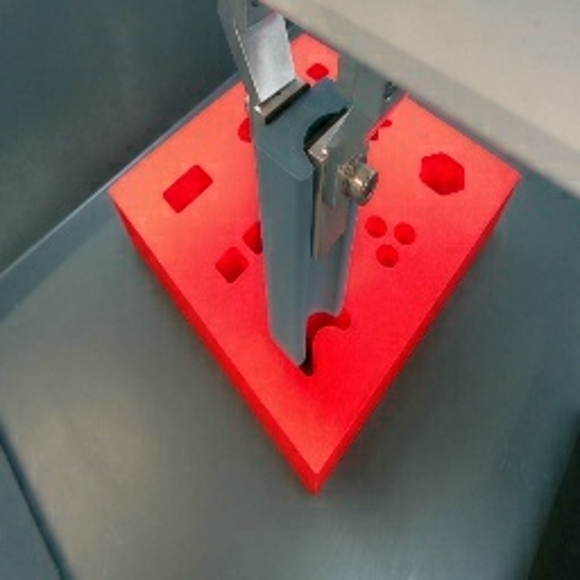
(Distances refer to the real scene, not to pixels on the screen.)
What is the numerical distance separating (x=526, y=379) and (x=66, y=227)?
396 millimetres

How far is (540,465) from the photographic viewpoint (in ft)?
0.738

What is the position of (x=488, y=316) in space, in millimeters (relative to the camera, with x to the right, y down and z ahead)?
(158, 15, 270)

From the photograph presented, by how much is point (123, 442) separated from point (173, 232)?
116mm

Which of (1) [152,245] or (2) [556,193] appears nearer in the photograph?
(1) [152,245]

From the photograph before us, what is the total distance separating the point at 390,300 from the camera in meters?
0.224

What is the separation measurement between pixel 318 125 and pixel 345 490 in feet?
0.565

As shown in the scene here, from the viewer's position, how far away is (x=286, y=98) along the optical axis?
0.127 meters

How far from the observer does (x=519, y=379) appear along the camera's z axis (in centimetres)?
24.9

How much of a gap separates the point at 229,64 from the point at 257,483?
0.346 meters

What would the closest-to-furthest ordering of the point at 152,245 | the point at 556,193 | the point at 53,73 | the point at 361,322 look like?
the point at 361,322, the point at 152,245, the point at 53,73, the point at 556,193

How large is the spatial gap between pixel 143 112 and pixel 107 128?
1.54 inches

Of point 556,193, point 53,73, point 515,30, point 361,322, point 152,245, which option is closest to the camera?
point 515,30

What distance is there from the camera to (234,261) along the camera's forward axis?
25.1 cm

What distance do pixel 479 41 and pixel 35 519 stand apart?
0.955 ft

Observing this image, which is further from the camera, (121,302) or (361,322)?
(121,302)

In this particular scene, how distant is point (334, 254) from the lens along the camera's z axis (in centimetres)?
16.8

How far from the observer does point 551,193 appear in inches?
12.52

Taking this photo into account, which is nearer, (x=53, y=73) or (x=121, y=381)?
(x=121, y=381)

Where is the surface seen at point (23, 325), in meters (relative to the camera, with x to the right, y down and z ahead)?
(-0.212, 0.022, 0.286)

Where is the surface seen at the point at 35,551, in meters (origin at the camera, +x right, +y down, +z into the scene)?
(-0.148, 0.118, 0.210)

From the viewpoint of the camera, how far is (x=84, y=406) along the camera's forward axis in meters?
0.255

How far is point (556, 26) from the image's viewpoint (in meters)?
0.056
